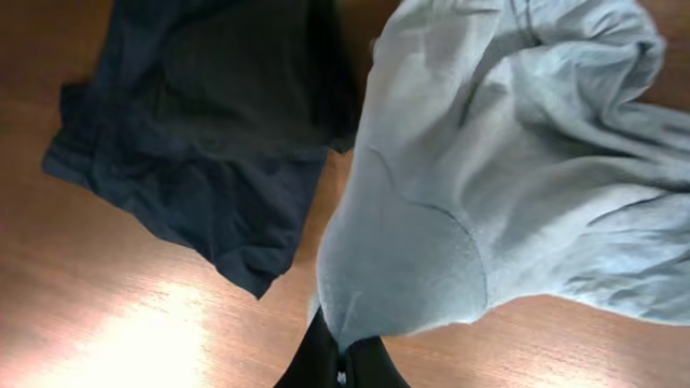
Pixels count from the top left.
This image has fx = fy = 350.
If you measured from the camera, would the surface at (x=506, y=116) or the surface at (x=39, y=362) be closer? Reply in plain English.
The surface at (x=506, y=116).
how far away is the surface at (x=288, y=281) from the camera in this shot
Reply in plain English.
I'd say 394 millimetres.
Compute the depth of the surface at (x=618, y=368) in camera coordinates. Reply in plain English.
Around 343 millimetres.
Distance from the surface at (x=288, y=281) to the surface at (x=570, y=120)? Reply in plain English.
Around 327 millimetres, point to point.
